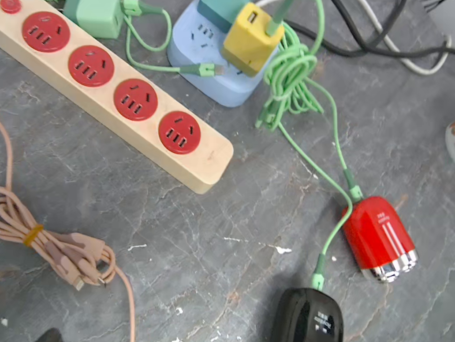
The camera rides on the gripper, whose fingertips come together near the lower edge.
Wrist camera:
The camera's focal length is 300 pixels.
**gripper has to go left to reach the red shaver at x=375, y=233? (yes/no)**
No.

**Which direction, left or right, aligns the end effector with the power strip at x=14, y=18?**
left

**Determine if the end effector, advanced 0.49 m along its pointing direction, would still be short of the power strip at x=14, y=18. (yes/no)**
No.

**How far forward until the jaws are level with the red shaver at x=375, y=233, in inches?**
6.2

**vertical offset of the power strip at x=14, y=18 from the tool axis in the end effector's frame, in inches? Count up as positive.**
3.3

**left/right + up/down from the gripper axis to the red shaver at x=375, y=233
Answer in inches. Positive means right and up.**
6.9, -3.2

